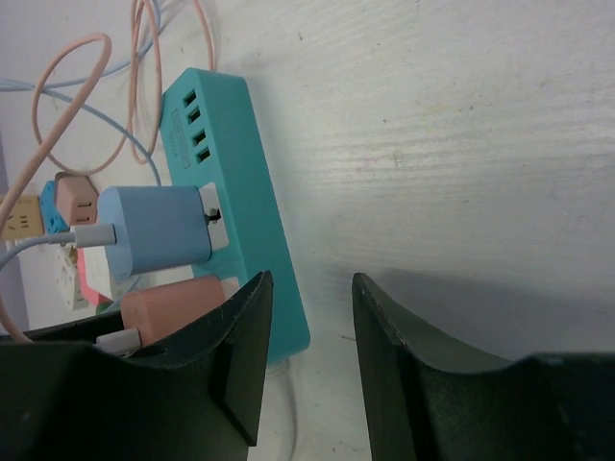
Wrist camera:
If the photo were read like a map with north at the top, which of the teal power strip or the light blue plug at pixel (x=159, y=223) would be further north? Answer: the teal power strip
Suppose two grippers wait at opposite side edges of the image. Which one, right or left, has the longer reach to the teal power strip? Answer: right
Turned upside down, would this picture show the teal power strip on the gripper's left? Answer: no
